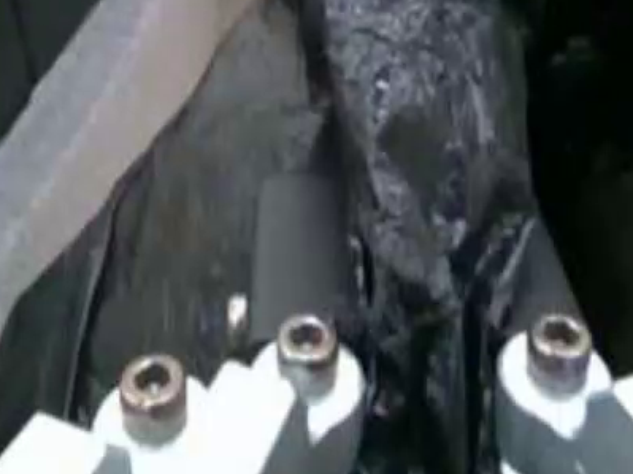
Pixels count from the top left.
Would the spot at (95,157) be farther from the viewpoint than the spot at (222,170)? yes
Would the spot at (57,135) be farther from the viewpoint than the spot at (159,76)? no
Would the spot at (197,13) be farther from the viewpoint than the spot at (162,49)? yes
